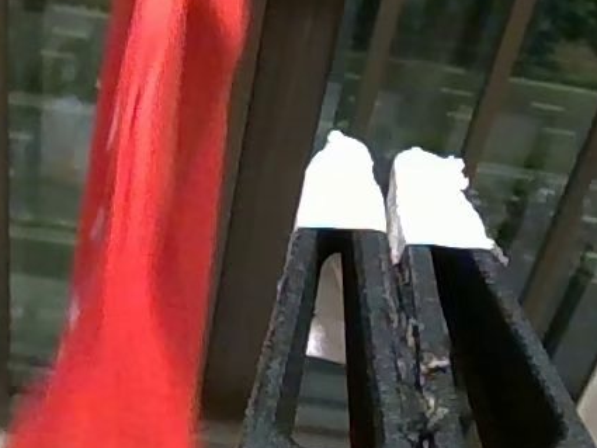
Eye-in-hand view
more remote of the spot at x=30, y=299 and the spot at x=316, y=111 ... The spot at x=30, y=299.
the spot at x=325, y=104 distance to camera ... 102cm.
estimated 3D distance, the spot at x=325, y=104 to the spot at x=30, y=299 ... 49cm.
